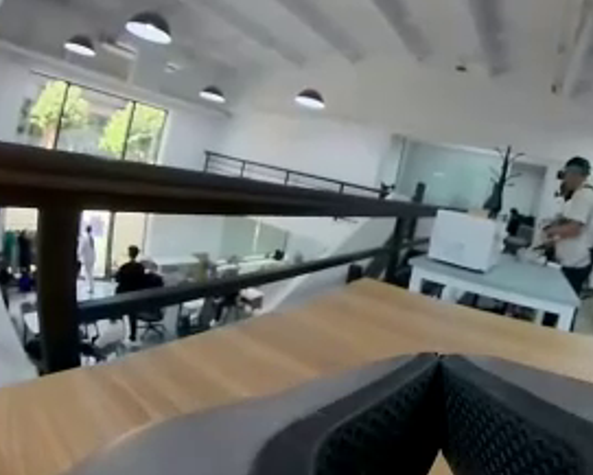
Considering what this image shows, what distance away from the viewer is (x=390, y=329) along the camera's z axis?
707 millimetres

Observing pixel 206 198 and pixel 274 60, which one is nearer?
pixel 206 198

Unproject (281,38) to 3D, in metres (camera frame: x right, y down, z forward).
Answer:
(-0.492, -3.625, 5.693)

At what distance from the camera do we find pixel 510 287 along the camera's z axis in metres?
1.19

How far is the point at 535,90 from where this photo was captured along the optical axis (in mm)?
3997

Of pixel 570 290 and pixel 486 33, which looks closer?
pixel 570 290

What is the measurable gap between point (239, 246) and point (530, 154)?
244.10 inches

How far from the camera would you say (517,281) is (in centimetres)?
129.5

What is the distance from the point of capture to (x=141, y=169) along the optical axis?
549mm

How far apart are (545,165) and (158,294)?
5.39 m

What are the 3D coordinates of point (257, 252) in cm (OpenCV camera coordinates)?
(-86.0, 33.5, 761.0)

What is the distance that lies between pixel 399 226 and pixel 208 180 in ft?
3.56

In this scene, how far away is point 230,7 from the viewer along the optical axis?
4904 mm

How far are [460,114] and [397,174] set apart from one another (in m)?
1.54

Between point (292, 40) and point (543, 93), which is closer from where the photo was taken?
point (543, 93)

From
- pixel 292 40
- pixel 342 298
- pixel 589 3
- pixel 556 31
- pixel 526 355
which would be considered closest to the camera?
pixel 526 355

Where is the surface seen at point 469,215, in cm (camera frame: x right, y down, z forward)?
(77.5, -8.9, 136.0)

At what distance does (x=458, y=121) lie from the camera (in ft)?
15.80

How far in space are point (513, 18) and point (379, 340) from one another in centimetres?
441.4

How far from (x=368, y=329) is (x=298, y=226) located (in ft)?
20.48

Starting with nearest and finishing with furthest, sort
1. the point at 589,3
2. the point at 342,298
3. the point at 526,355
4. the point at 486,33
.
the point at 526,355 < the point at 342,298 < the point at 589,3 < the point at 486,33

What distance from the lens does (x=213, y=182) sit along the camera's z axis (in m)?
0.66

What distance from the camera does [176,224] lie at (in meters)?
7.31
